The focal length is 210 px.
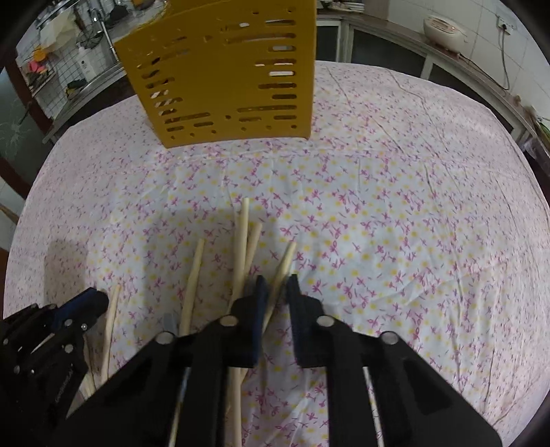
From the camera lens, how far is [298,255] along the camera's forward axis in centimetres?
13.3

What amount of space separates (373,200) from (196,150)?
16.4 centimetres

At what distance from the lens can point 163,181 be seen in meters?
0.169

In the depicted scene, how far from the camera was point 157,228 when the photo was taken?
14.8 centimetres

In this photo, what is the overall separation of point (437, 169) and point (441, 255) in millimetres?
91

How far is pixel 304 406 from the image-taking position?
91 mm

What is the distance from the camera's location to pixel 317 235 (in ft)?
0.454

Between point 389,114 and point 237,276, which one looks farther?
point 389,114

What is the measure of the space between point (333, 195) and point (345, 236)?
1.29 inches

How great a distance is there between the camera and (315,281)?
0.412 ft

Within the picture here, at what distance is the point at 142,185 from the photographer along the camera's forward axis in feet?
0.553

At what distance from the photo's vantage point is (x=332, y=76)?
0.772 ft

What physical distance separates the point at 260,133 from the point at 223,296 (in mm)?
142

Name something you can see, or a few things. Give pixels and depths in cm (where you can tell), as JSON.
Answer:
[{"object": "white rice cooker", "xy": [443, 27]}, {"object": "pale wooden chopstick", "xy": [283, 264], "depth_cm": 13.0}]

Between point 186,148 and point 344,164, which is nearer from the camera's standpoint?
point 344,164

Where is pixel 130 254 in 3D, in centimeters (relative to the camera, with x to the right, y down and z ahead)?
(-11.7, 2.3, 14.0)

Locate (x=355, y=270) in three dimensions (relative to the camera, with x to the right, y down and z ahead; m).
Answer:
(0.051, 0.029, 0.126)

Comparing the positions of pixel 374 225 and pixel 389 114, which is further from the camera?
pixel 389 114
